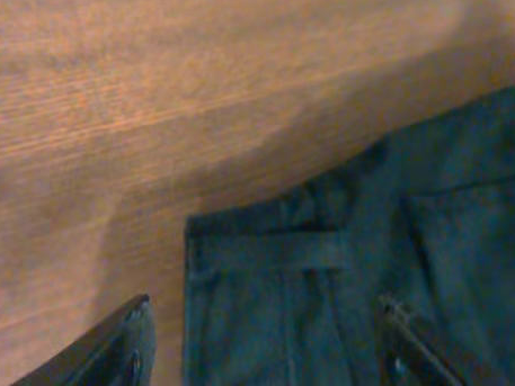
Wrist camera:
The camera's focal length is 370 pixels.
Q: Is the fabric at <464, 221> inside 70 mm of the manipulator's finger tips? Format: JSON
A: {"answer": false}
